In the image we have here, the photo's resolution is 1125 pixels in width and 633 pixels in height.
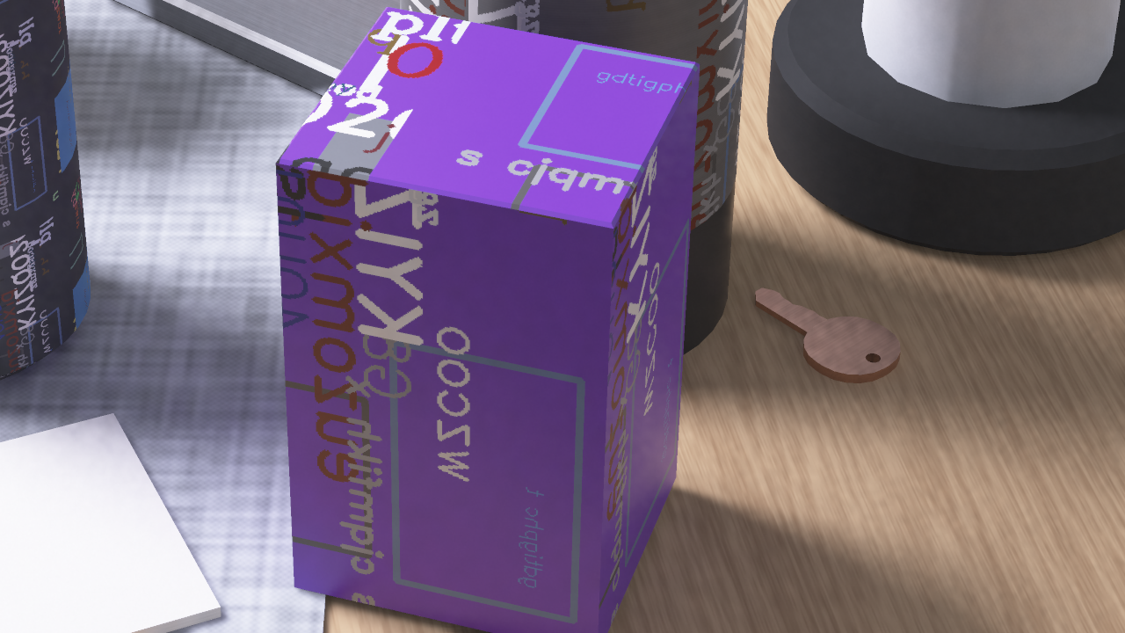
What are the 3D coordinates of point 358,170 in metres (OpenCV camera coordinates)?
(-0.043, -0.031, 0.621)

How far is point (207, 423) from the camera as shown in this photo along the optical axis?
0.746m

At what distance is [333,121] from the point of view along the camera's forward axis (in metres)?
0.636

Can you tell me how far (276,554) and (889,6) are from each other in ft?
0.787

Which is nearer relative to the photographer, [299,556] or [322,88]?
[299,556]

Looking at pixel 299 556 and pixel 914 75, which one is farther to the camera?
pixel 914 75

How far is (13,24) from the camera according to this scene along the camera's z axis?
0.699 meters

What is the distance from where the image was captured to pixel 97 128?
85.4cm

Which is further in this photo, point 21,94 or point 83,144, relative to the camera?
point 83,144

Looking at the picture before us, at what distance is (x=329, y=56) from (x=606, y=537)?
0.252 m

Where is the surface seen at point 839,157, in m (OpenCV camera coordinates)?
(0.077, -0.044, 0.814)

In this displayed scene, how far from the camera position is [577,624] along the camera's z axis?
2.215ft

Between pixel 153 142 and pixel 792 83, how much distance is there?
0.605ft

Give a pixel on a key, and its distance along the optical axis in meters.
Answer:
[837, 340], 0.778 meters

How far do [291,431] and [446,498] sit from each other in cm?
3.8

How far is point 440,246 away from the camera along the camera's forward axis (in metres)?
0.624

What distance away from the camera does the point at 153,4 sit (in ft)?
2.947

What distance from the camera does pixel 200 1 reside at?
890mm
